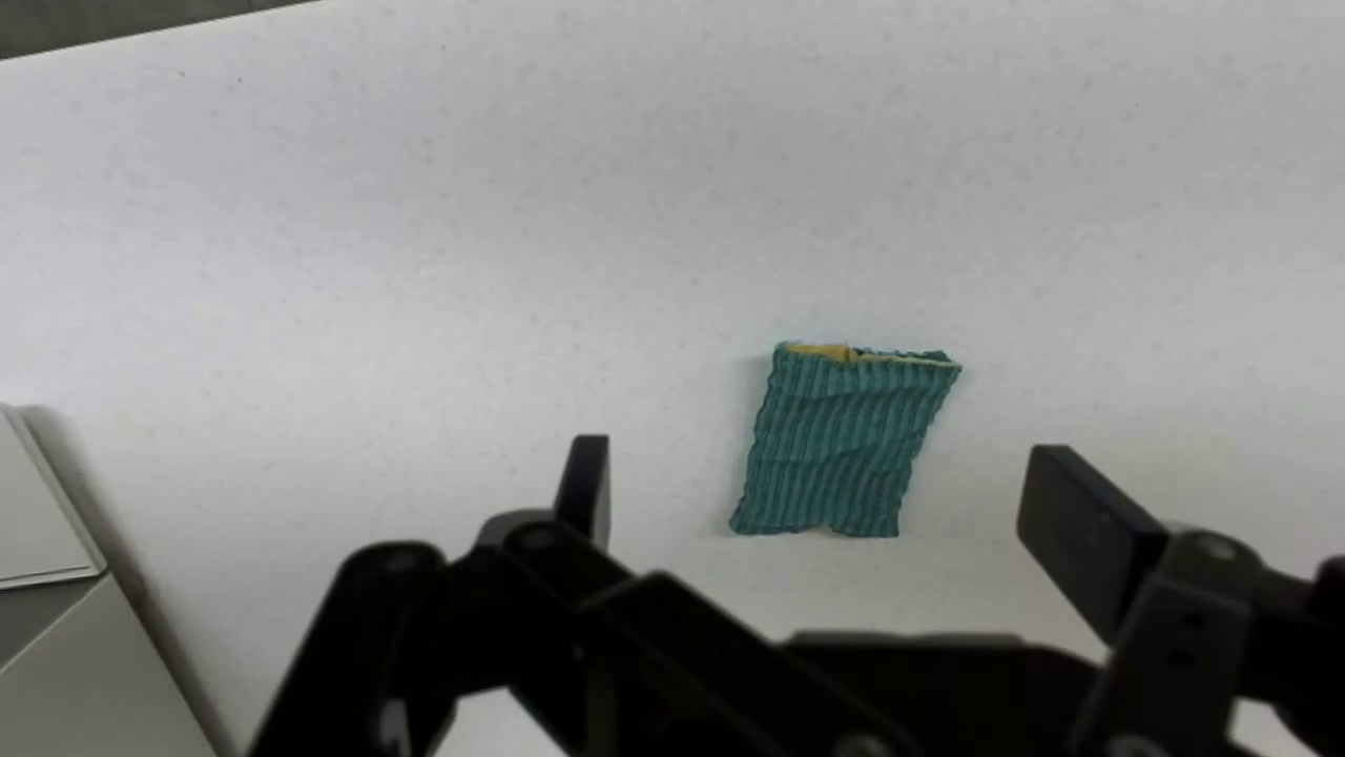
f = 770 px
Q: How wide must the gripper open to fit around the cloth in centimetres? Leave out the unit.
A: 7.7
